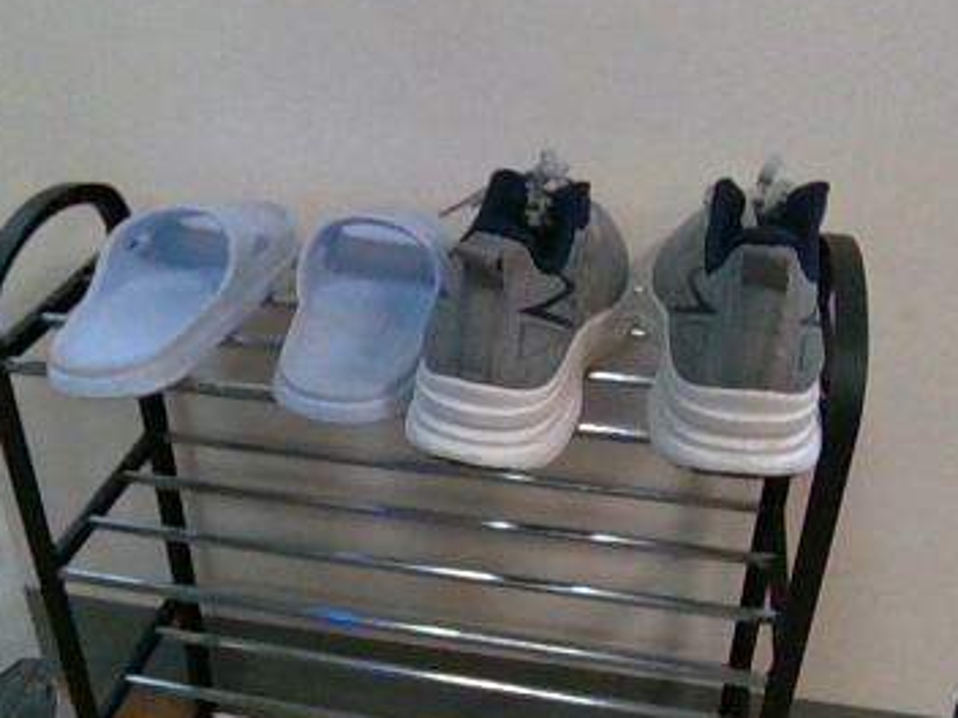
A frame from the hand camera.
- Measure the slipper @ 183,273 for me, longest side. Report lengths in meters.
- around 0.15 m
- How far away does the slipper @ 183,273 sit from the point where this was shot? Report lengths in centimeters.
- It's roughly 63 cm from the lens.
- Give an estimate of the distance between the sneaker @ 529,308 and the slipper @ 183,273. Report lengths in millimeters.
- Looks like 213 mm.
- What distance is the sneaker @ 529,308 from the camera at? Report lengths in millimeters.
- It's 540 mm away.
